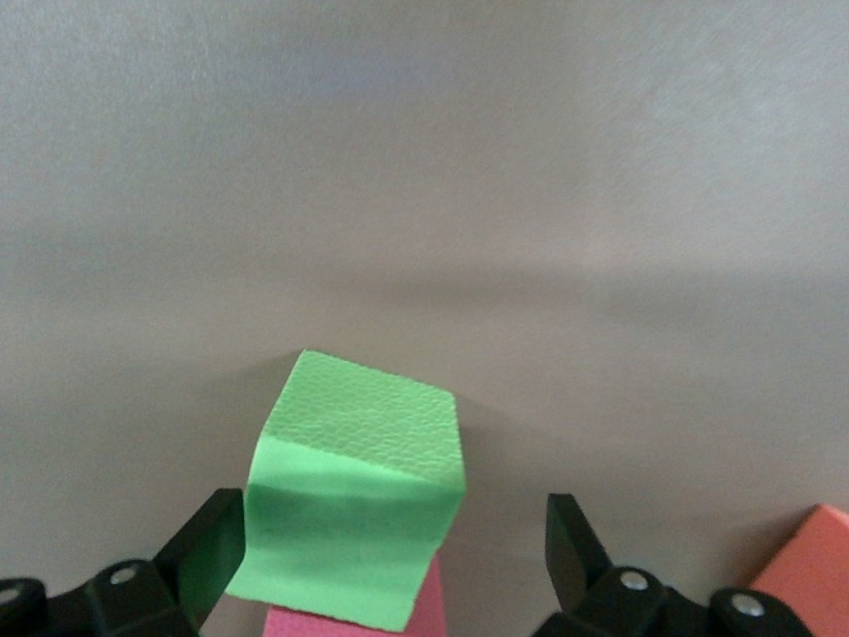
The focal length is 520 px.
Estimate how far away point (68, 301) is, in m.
0.186
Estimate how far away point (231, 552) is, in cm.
14.2
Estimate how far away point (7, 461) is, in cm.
20.6
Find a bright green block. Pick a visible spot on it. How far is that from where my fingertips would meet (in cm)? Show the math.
Where the fingertips would meet: at (396, 518), depth ≈ 16.4 cm
Bright green block: at (358, 478), depth ≈ 14.0 cm
Forward = object depth - fingertip depth = 14.0 - 16.4 = -2.4 cm
Right of the fingertips ≈ -0.9 cm
Down from the fingertips ≈ -2.0 cm
Distance = sqrt(forward^2 + right^2 + down^2) = sqrt((-2.4)^2 + (-0.9)^2 + (-2.0)^2) = 3.3 cm
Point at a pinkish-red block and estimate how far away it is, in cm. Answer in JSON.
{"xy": [805, 576], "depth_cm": 21.7}
